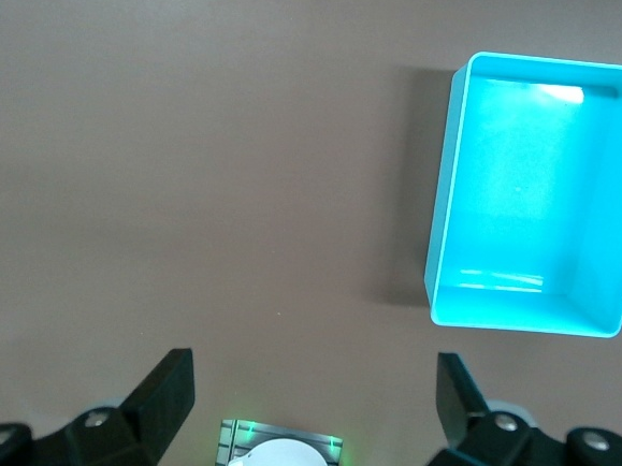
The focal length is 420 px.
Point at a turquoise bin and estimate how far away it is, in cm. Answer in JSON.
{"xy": [557, 144], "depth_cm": 55.4}
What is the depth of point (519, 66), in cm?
47.4
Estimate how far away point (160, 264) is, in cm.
59.7
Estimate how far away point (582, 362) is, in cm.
63.4
